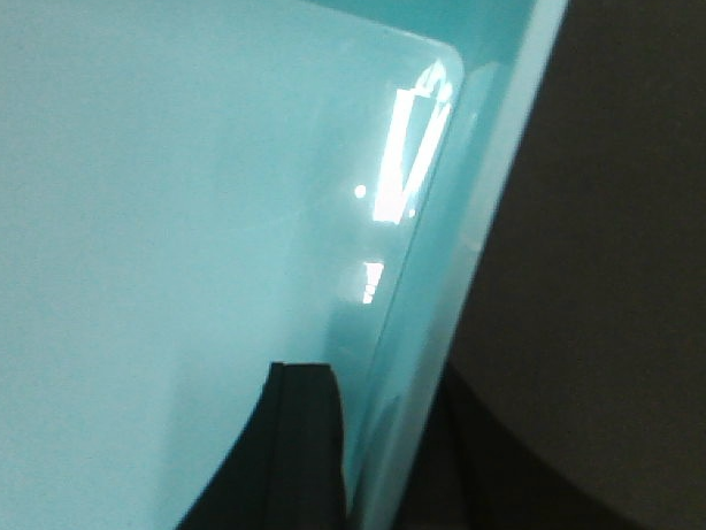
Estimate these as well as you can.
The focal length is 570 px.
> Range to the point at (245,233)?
I'd estimate 165mm.
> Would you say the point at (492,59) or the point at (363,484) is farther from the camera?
The point at (492,59) lies farther out.
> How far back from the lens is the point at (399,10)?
Estimated at 149mm.
